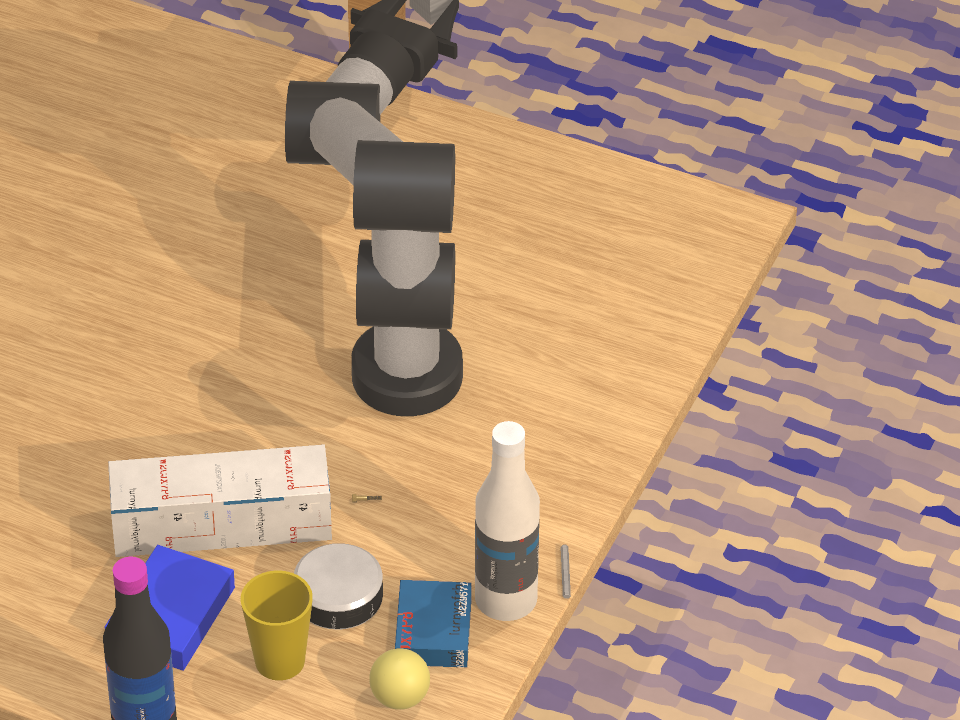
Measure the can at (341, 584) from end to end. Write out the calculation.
True size ≈ 7.0 cm
Edge pixels: (313, 594), (381, 572)
Size in pixels = sqrt((381 - 313)^2 + (594 - 572)^2) = 71 px
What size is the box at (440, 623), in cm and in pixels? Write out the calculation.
True size ≈ 6.8 cm
Edge pixels: (397, 621), (469, 625)
Size in pixels = sqrt((469 - 397)^2 + (625 - 621)^2) = 72 px
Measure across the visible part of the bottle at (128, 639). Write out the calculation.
True size ≈ 6.0 cm
Edge pixels: (103, 642), (169, 636)
Size in pixels = sqrt((169 - 103)^2 + (642 - 636)^2) = 66 px
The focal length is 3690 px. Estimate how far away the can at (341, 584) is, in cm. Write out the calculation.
Depth = focal length * true size / size in pixels = 3690 * 7.0 / 71 = 363.8 cm
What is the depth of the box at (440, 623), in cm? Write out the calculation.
Depth = focal length * true size / size in pixels = 3690 * 6.8 / 72 = 348.5 cm
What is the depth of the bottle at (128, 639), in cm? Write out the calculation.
Depth = focal length * true size / size in pixels = 3690 * 6.0 / 66 = 335.5 cm
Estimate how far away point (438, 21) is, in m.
3.928
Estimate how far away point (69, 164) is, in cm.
396.0
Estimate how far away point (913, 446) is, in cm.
470.3
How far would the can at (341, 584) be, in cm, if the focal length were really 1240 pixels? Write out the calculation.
Depth = focal length * true size / size in pixels = 1240 * 7.0 / 71 = 122.3 cm
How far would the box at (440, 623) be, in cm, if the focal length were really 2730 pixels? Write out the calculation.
Depth = focal length * true size / size in pixels = 2730 * 6.8 / 72 = 257.8 cm
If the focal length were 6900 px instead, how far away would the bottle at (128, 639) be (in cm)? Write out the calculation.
Depth = focal length * true size / size in pixels = 6900 * 6.0 / 66 = 627.3 cm
